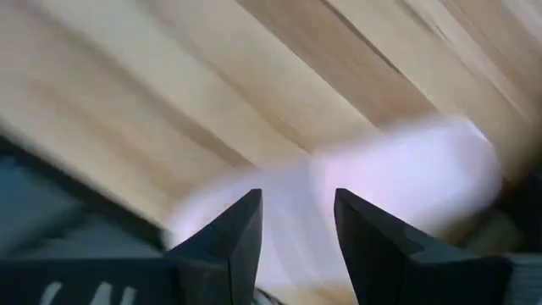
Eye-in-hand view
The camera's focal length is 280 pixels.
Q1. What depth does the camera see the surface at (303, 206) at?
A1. 24.6 centimeters

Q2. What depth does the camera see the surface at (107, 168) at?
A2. 23.2 centimeters

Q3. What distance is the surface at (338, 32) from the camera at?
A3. 21.0 centimeters

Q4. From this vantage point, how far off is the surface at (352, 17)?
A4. 20.8 centimeters

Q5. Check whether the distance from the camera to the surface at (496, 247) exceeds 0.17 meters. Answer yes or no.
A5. yes

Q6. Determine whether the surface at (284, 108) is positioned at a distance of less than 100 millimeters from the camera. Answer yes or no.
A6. no

